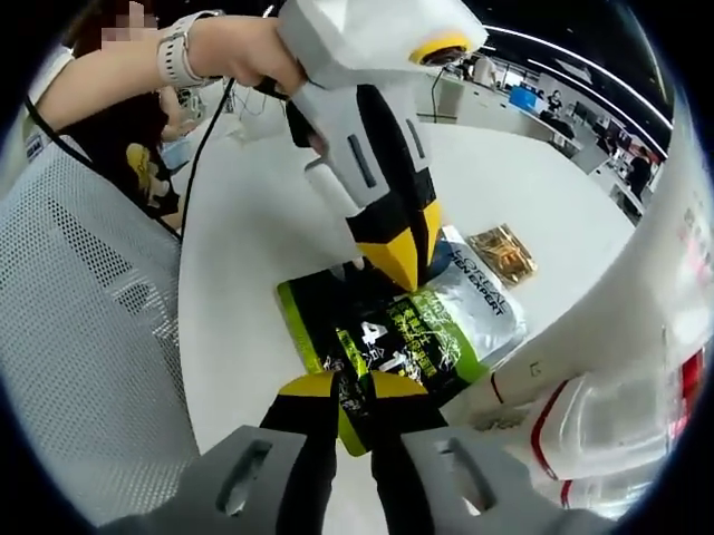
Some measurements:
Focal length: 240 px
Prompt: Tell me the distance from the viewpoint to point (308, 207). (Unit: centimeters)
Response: 21.2

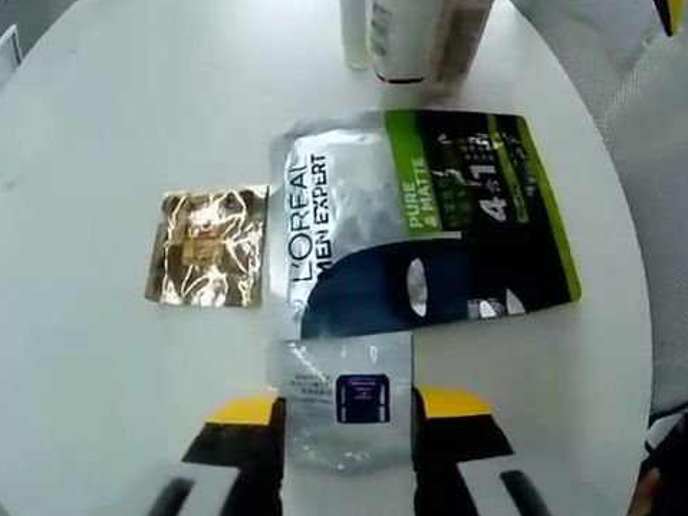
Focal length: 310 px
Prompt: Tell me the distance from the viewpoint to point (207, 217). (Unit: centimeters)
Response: 14.7

